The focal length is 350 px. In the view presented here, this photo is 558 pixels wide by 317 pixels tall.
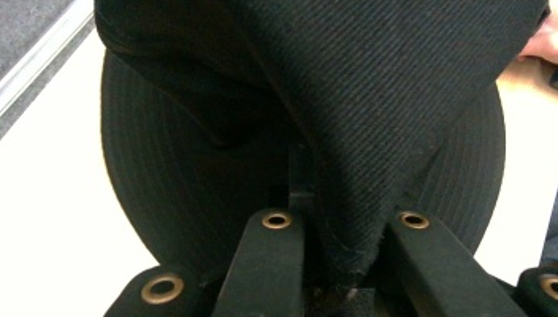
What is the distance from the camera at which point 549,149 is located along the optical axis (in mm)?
397

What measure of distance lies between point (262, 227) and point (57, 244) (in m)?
0.379

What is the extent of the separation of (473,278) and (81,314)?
0.395 meters

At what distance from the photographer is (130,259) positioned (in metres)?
0.364

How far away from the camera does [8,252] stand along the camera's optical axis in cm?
36.9

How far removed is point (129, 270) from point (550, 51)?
520mm

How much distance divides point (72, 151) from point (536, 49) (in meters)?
0.543

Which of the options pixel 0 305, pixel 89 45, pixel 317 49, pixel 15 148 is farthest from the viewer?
pixel 89 45

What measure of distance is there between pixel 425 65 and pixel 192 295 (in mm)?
57

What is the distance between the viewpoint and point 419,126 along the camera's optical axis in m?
0.061

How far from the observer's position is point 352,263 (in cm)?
7.2

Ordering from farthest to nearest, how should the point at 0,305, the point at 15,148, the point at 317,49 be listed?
the point at 15,148 → the point at 0,305 → the point at 317,49

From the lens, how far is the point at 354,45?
5.7 centimetres

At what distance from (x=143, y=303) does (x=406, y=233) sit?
2.11 inches

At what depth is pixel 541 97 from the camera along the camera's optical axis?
0.417 meters

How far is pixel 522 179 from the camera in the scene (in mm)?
386

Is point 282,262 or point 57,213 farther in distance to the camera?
point 57,213

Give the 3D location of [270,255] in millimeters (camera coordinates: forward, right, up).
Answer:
(67, -2, -19)

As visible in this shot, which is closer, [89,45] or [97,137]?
[97,137]

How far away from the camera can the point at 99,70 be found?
43.4 centimetres

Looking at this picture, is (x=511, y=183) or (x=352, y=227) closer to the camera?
(x=352, y=227)

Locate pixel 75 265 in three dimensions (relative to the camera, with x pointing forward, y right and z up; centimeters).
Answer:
(36.4, -21.1, -11.1)

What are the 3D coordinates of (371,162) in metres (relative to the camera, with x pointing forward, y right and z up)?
(0.062, 0.017, -0.001)
